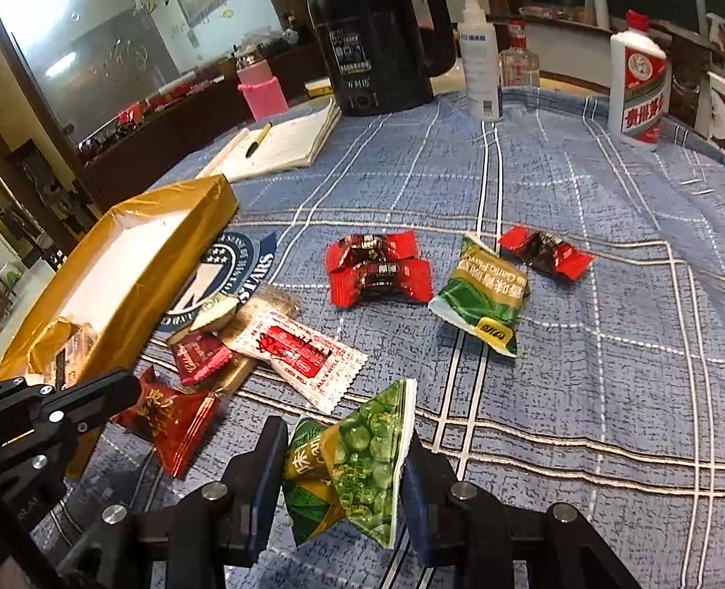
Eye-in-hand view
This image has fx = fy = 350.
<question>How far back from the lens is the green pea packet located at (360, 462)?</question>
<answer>I'd estimate 92 millimeters.</answer>
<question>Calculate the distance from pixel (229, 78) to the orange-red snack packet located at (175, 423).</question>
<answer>Close to 1508 millimeters.</answer>
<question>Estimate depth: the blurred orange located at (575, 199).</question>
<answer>I can't spot any blurred orange.</answer>
